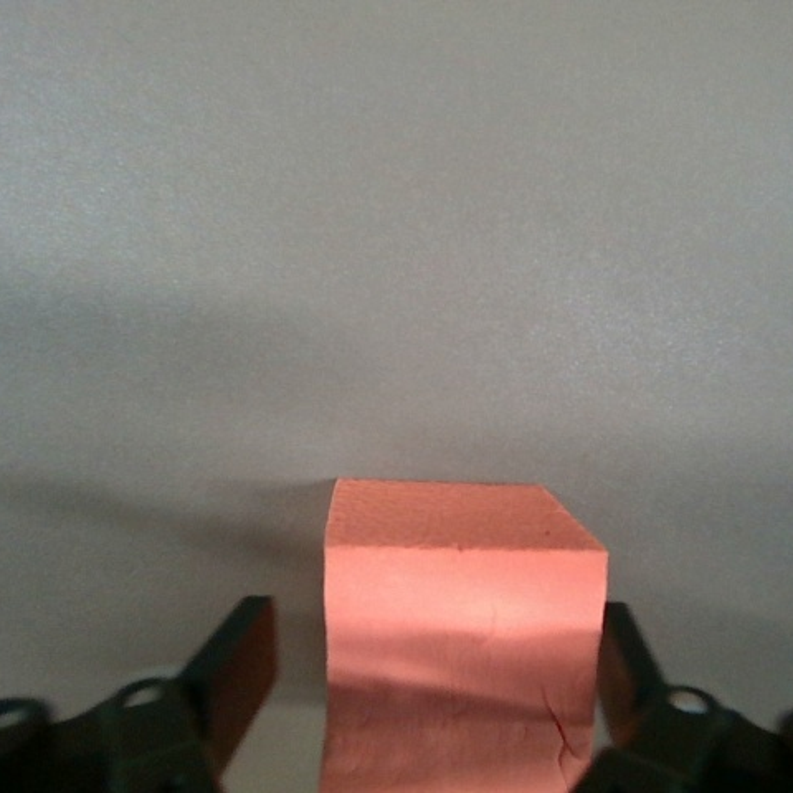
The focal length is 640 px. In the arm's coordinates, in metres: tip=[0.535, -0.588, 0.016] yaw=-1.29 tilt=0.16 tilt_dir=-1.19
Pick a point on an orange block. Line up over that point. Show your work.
Orange block: at (465, 590)
Going straight down, the gripper lands at: (435, 645)
Gap right in the picture ≈ 0.002 m
Gap up in the picture ≈ 0.029 m
Picture right, in the arm's axes = (cos(yaw), sin(yaw)) = (cos(-1.29), sin(-1.29)) = (0.277, -0.961)
Picture up, in the arm's axes = (-sin(yaw), cos(yaw)) = (0.961, 0.277)
Move = gap right × picture right + gap up × picture up = 0.002 × (0.277, -0.961) + 0.029 × (0.961, 0.277) = (0.028, 0.006) m
Target = tip + move = (0.535, -0.588) + (0.028, 0.006) = (0.563, -0.582) m
Distance to move = √(0.028² + 0.006²) = 0.029 m
Already lined up (within 0.02 m)? 0.029 ≥ 0.02, so no
